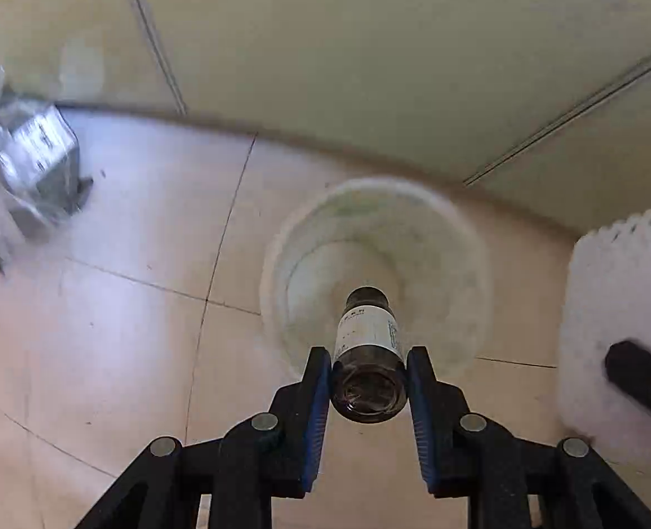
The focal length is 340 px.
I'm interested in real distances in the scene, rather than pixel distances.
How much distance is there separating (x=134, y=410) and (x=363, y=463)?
301 millimetres

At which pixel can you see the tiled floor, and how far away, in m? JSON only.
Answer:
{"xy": [108, 325], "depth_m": 0.363}

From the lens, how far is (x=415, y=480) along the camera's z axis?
0.386 metres

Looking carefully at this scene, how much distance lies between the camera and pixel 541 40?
7.11 inches

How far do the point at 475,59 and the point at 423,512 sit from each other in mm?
553

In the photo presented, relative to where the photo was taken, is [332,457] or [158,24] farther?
[332,457]

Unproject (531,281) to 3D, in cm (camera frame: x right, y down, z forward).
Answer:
(30.6, 2.4, 44.5)

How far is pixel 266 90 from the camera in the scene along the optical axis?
1.194ft

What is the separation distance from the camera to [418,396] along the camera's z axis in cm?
8.8

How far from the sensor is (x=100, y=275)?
1.194 ft

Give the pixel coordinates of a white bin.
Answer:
(459,247)

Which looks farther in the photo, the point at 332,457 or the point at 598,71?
the point at 332,457

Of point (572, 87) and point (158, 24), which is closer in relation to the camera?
point (572, 87)

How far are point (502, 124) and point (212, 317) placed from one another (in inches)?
15.33

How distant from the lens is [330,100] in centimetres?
36.0

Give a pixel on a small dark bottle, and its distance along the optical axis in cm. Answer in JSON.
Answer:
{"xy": [368, 358], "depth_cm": 10.6}

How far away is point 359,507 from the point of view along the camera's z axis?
0.375m

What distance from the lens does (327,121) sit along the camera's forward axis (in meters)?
0.397

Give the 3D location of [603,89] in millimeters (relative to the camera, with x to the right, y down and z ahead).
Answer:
(231, -156, 192)

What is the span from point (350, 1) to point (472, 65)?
0.391 feet
